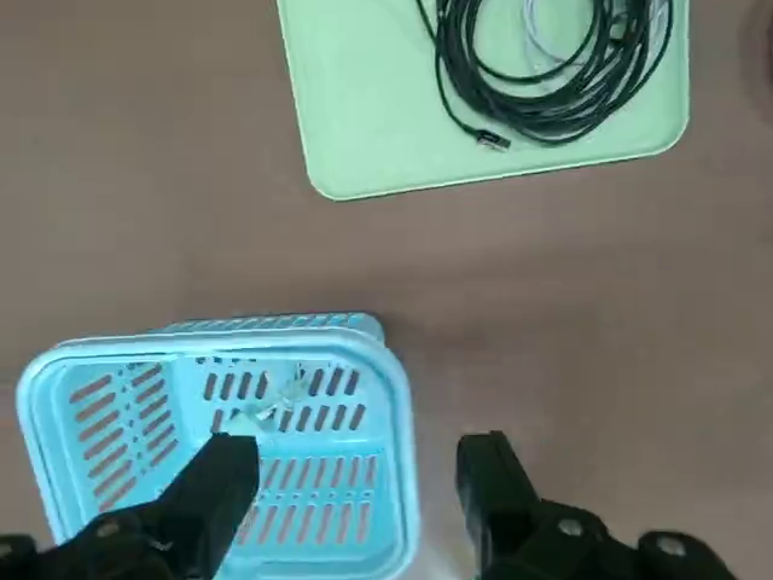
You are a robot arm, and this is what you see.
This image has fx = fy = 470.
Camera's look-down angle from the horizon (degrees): 76
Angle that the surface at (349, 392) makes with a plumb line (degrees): 87
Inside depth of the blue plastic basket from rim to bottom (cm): 17.6
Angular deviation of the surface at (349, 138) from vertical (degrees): 90
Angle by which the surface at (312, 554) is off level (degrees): 87
